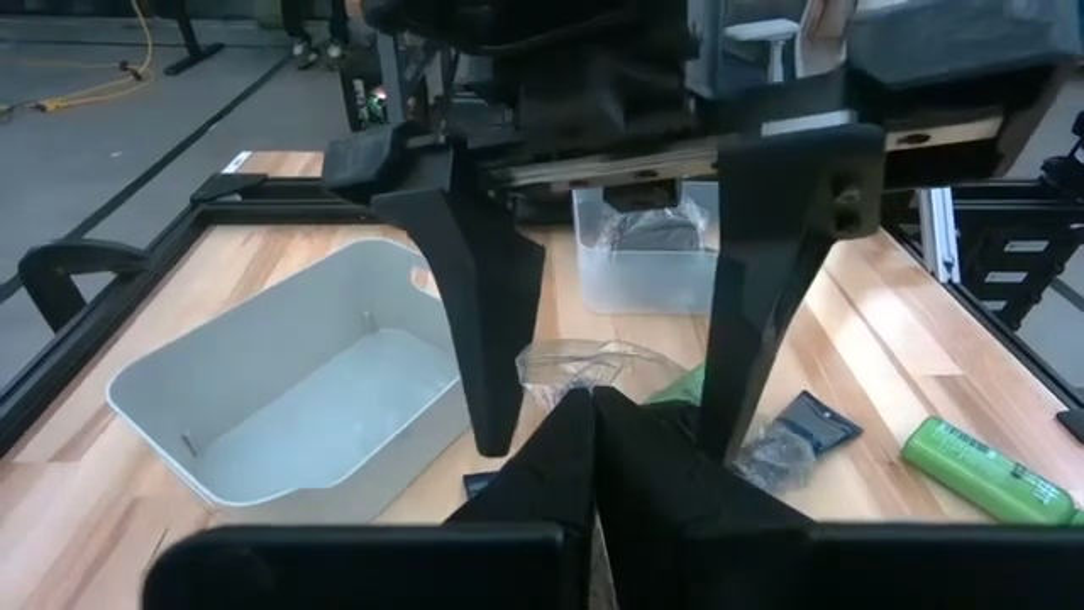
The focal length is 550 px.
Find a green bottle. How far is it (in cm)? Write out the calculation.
Pixel: (991, 480)
Endpoints: (978, 503), (1006, 457)
Size in the image = √((1006 - 978)² + (503 - 457)²) = 54 px
True size ≈ 3.3 cm
Distance from the camera = focal length · true size / size in the image = 550 · 3.3 / 54 = 33.6 cm
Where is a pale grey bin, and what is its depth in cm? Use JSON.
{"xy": [295, 405], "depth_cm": 38.1}
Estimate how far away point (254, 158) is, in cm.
70.0
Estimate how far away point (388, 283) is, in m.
0.420
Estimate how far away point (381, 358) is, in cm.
41.9
